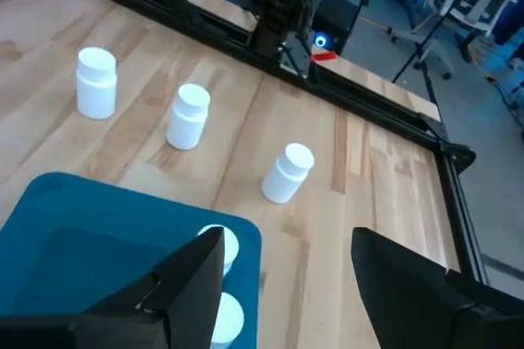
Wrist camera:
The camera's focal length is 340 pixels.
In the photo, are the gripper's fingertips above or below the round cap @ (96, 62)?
Below.
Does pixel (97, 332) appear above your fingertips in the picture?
No.
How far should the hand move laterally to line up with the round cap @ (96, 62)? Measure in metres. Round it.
Left: 0.18 metres.
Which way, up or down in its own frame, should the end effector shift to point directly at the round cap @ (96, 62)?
Up.
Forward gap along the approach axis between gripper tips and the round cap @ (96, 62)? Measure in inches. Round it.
About 11 inches.
